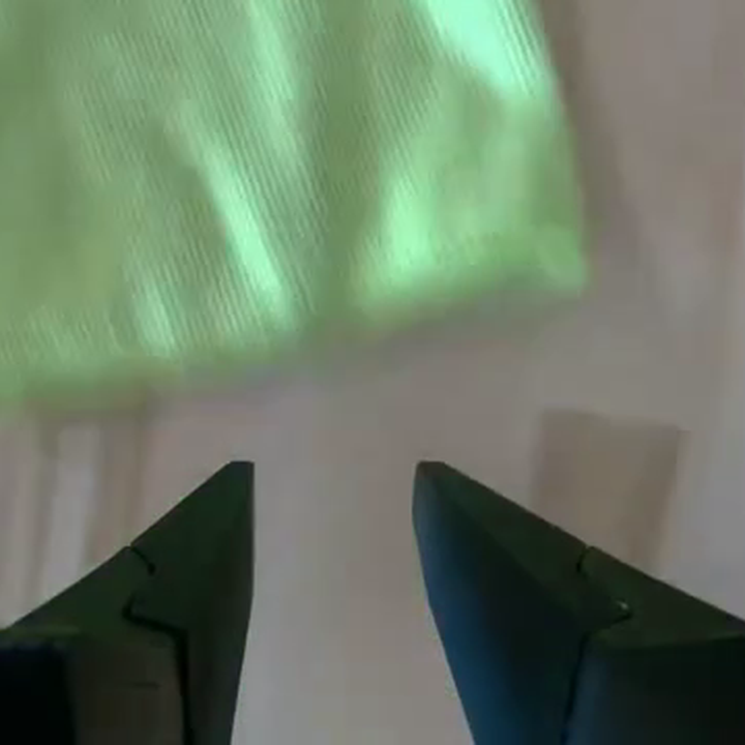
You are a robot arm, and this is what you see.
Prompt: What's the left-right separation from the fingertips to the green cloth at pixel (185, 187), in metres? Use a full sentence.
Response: To line the gripper up with the green cloth at pixel (185, 187), it needs to move 0.03 metres left.

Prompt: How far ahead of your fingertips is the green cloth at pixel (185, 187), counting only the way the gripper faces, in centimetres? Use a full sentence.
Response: Projected onto the approach axis, the distance from the fingertips to the green cloth at pixel (185, 187) comes to 6 centimetres.

